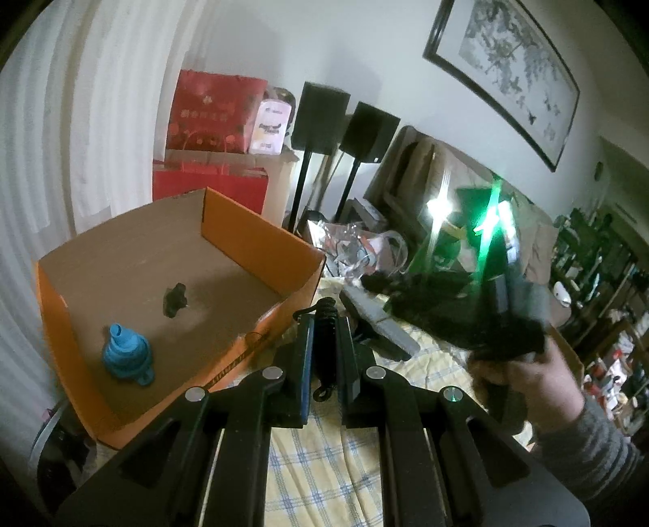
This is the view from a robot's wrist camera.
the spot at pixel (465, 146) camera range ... 46.0 inches.
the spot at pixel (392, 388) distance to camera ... 2.8 inches.
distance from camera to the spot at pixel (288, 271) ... 13.2 inches.
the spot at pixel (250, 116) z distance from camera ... 21.4 inches.
